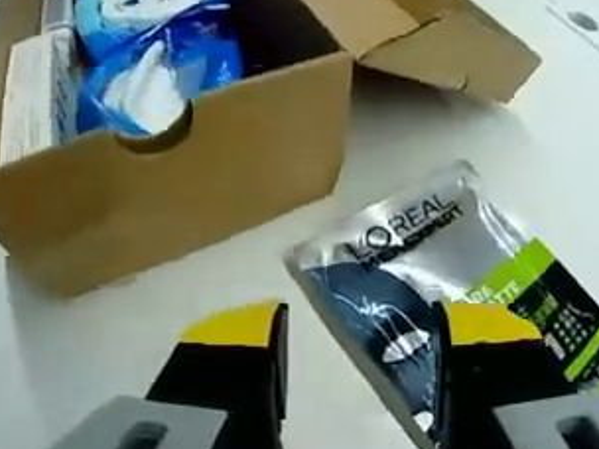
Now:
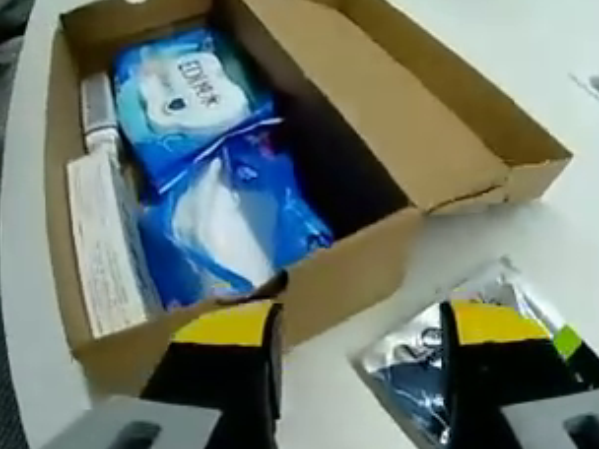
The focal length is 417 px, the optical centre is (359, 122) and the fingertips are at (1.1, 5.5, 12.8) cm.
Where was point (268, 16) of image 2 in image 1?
out of view
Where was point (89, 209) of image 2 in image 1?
[24, 81]
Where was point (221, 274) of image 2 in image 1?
[139, 134]
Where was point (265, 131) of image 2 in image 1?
[213, 19]
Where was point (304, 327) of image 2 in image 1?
[233, 218]
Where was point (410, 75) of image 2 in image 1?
out of view
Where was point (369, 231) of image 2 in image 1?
[293, 70]
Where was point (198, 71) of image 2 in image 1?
out of view
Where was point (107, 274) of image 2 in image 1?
[26, 130]
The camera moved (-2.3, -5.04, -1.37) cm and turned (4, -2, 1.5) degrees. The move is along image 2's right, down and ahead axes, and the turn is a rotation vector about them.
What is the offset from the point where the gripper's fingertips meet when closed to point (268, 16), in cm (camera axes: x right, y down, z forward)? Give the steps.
Same point in image 1: out of view, so can't triangulate
Estimated depth ≈ 29.6 cm
Right of the camera ≈ -6.7 cm
Down from the camera ≈ -7.9 cm
Offset = (right, down, depth) - fingertips = (-6.7, -7.9, 29.6) - (1.1, 5.5, 12.8) = (-7.8, -13.4, 16.8) cm
Between the fingers? no
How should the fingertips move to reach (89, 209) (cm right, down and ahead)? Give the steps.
Same point in image 1: (24, 81)
Lens distortion: too large to triangulate
Estimated depth ≈ 17.8 cm
Right of the camera ≈ -13.8 cm
Down from the camera ≈ 4.5 cm
Offset = (right, down, depth) - fingertips = (-13.8, 4.5, 17.8) - (1.1, 5.5, 12.8) = (-14.9, -1.0, 5.0) cm
Between the fingers? no
